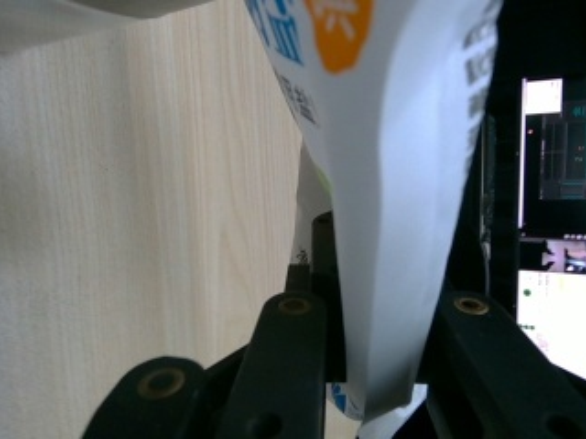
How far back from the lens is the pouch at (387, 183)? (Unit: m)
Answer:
0.053 m.
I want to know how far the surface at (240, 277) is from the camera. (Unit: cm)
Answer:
27.1 cm.
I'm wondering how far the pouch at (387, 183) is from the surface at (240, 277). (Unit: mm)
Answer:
227 mm.
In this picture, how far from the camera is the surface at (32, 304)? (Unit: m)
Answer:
0.155 m.
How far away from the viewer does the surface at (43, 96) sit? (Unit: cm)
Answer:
15.7 cm.
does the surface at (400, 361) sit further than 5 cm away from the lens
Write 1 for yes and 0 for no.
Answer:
1
